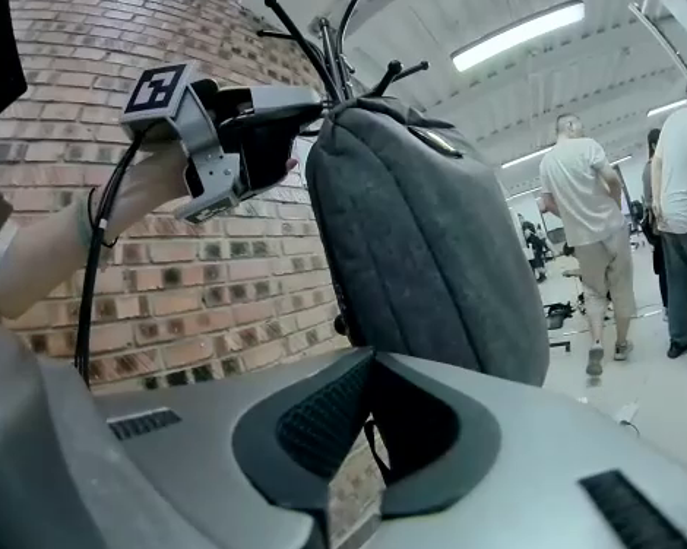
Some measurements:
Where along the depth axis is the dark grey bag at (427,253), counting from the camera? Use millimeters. The depth is 138 mm.
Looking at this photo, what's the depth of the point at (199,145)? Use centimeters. About 15.0 cm.
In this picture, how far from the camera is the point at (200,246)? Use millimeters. Somewhere near 533 mm.
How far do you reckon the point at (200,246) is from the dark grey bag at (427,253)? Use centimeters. ~58.3 cm
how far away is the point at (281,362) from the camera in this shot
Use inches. The camera is 24.6 in from the point at (281,362).
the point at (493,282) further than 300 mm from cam No.
